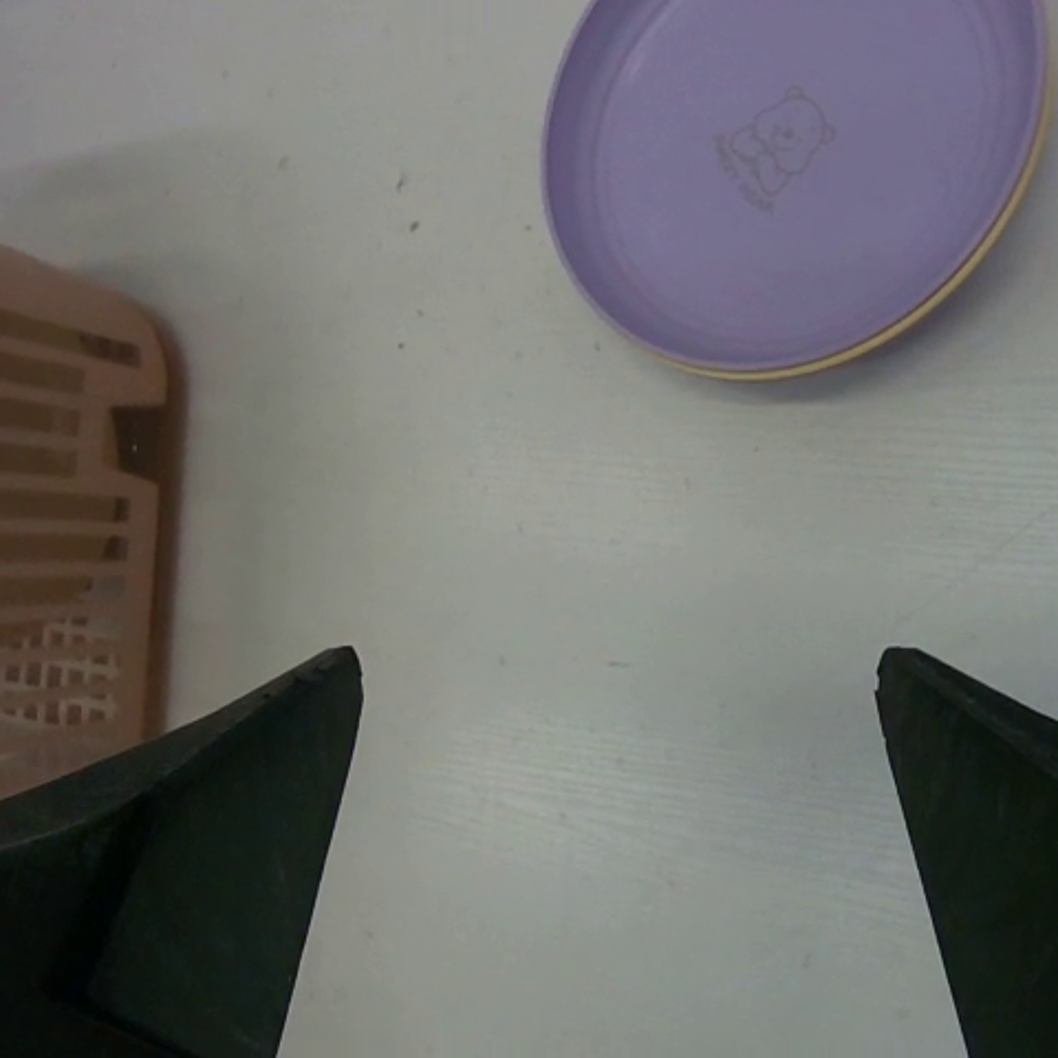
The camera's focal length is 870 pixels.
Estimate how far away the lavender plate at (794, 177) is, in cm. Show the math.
Physical span ≈ 19.3 cm
Opposite edges: (547, 189), (1023, 189)
Span in the image = 1023 - 547 = 476 px
Depth = focal length * physical span / span in the image = 870 * 19.3 / 476 = 35.3 cm
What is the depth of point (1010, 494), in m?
0.329
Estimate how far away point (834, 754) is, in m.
0.352
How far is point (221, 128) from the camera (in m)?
0.517
